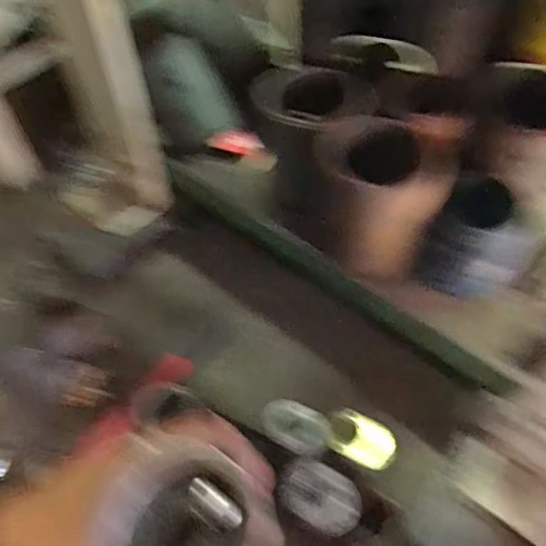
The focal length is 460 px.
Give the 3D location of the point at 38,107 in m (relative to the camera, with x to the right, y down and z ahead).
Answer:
(-0.365, -0.258, 0.719)

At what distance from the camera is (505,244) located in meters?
0.452

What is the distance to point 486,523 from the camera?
447 mm

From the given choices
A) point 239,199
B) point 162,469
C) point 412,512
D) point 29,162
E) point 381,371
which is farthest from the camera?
point 29,162

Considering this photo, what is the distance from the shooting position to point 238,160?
2.119ft

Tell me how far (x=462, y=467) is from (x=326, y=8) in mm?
677

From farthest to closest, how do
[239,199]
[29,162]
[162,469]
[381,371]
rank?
[29,162]
[239,199]
[381,371]
[162,469]

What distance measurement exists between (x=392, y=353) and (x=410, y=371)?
0.032 metres

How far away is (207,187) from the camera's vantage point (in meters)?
0.655

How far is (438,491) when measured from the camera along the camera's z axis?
0.461 metres

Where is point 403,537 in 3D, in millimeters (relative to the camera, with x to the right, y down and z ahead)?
(122, 246, 432)

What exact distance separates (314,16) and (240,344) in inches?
20.81

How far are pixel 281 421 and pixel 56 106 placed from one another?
1.930 ft

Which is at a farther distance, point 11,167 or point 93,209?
point 11,167

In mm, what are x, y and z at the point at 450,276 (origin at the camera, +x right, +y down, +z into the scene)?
(185, 3, 483)

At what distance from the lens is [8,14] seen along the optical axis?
0.627 meters

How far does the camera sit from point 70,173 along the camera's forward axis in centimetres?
82.5

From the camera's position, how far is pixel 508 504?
1.506ft

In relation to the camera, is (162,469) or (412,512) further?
(412,512)

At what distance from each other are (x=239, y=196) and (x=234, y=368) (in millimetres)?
241

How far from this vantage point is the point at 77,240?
0.709 meters

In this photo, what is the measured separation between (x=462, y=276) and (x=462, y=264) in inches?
0.58
